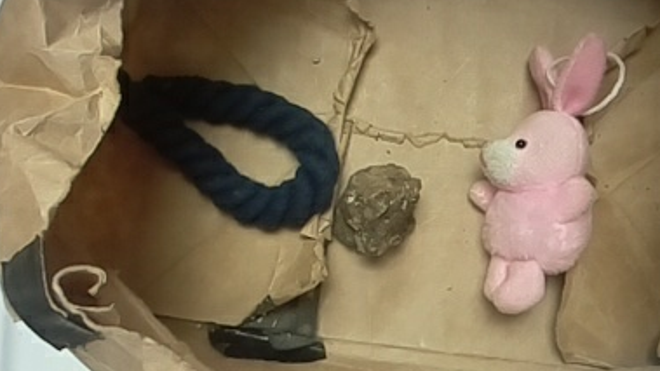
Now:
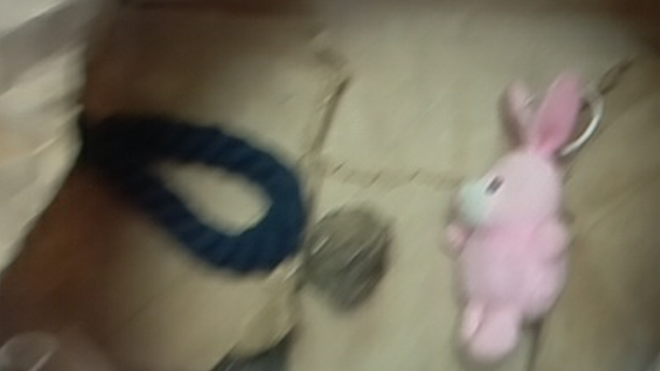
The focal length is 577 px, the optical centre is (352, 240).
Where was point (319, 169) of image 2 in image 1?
[349, 129]
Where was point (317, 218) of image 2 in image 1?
[347, 175]
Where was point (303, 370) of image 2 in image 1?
[335, 318]
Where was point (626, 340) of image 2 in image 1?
[646, 299]
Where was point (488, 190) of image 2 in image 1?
[514, 150]
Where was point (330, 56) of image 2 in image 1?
[359, 20]
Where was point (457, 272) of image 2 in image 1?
[482, 230]
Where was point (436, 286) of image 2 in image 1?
[461, 245]
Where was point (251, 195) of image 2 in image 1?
[284, 153]
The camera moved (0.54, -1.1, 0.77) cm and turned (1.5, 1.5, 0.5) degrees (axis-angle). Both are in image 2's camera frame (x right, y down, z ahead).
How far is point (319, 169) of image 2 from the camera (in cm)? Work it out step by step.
Same point in image 1: (349, 129)
Lens distortion: small
Corrected for the turn = (349, 129) rotated by (-1.5, -1.5, -0.5) degrees = (333, 145)
Shift in y = 145 - 169 = -24 px
Pixels from centre = 145 - 240 = -95 px
Depth = (focal length * move down - pixels from centre * move ahead) / shift = (577 * (-1.1) - (-95) * 0.77) / (-24) = (-634.7 - (-73.15)) / (-24) = -561.55 / (-24) = 23.4 cm
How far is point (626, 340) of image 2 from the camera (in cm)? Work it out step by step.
Same point in image 1: (646, 299)
Lens distortion: small
Corrected for the turn = (646, 299) rotated by (-1.5, -1.5, -0.5) degrees = (629, 311)
Shift in y = 311 - 340 = -29 px
Pixels from centre = 311 - 240 = 71 px
Depth = (focal length * move down - pixels from centre * move ahead) / shift = (577 * (-1.1) - 71 * 0.77) / (-29) = (-634.7 - 54.67) / (-29) = -689.37 / (-29) = 23.8 cm
